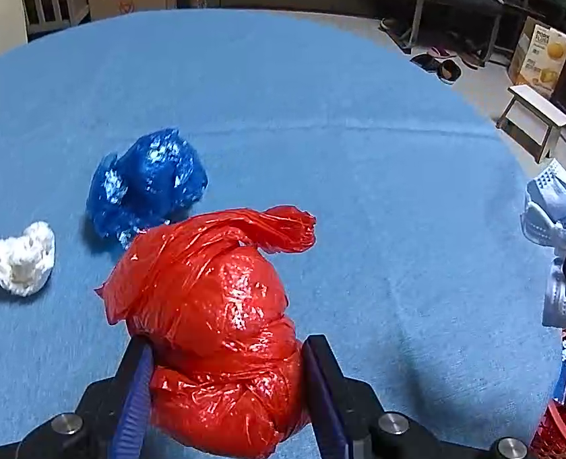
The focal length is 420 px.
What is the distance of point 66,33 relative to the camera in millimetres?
602

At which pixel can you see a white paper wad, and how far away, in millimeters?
(13, 258), 251 millimeters

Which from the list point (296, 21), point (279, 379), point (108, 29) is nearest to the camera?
point (279, 379)

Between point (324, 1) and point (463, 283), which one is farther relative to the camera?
point (324, 1)

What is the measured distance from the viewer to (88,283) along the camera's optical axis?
283mm

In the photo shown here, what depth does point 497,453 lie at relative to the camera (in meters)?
0.067

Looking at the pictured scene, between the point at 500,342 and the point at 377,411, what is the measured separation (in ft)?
0.849

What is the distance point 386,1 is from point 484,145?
99.83 inches

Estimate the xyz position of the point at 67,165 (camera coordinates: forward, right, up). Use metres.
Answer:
(0.369, -0.213, 0.066)

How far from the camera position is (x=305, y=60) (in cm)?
56.1

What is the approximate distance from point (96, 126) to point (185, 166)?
0.591 ft

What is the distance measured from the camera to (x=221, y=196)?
0.358 meters

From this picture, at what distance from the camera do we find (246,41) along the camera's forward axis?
595 millimetres

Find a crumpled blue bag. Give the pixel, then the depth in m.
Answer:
(148, 186), 0.293 m

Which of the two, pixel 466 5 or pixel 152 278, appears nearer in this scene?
pixel 152 278

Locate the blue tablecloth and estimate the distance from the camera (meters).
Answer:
(360,196), 0.376 meters

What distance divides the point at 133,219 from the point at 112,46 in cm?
42.0

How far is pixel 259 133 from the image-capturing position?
427 mm

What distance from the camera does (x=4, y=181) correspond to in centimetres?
34.7

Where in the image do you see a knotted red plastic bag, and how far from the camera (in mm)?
[219,318], 104 mm

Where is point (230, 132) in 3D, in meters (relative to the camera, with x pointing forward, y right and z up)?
(0.422, -0.053, 0.101)
